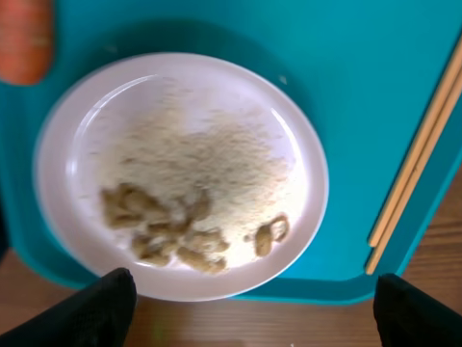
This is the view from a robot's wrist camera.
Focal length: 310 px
Operator: To keep the part of the teal tray at (358, 52) in the shot while discarding one half, left or right, which half goes?
Robot: Left.
Operator: Which side of the image centre has room free of the orange carrot at (20, 20), right or left?
Robot: Right.
Operator: With respect to the orange carrot at (20, 20), does a leftward slide of the gripper in the camera image move it away from it or toward it?
Robot: Toward it.
